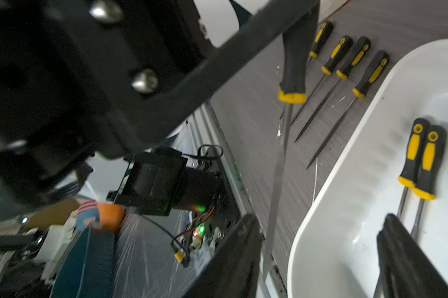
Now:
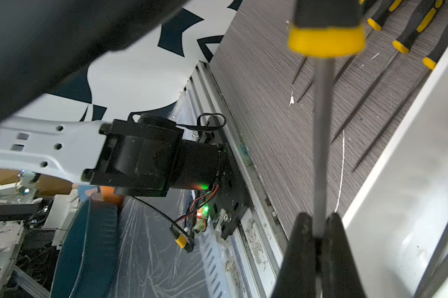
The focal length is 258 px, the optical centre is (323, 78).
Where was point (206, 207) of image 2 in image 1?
[202, 227]
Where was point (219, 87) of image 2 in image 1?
[217, 121]
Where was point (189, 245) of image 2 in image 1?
[186, 260]
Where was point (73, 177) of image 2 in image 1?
[100, 198]
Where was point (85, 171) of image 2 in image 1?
[110, 193]
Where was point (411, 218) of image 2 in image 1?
[359, 223]
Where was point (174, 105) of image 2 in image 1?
[176, 136]
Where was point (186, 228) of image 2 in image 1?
[184, 246]
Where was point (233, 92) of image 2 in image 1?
[230, 125]
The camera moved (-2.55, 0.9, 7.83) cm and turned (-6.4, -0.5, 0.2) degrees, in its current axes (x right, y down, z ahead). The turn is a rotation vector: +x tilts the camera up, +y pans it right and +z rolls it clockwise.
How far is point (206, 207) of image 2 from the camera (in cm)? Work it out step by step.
In image 1: (202, 227)
Lens distortion: small, but non-square pixels can throw off triangulation
Depth by eye ≈ 37.1 cm
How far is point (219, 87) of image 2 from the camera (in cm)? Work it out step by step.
In image 1: (217, 121)
Lens distortion: small
With the camera's turn undone = (217, 121) rotated by (6.4, 0.5, -0.2) degrees = (221, 92)
Shift in y = 92 - 87 = 5 px, too small to triangulate
Depth by eye ≈ 52.3 cm
